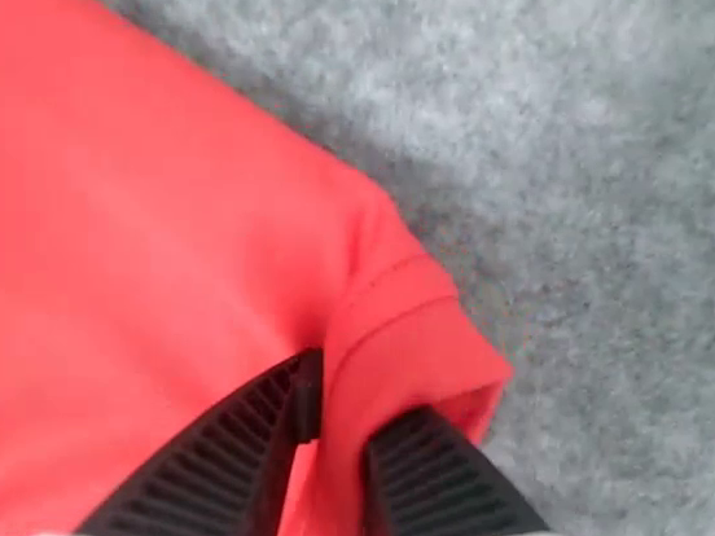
Under 10 inches from the camera, pixel <342, 417>?
Answer:
Yep
Under 10 inches from the camera, pixel <671, 258>?
Answer:
Yep
Under 4 inches from the camera, pixel <683, 268>?
Answer:
Nope
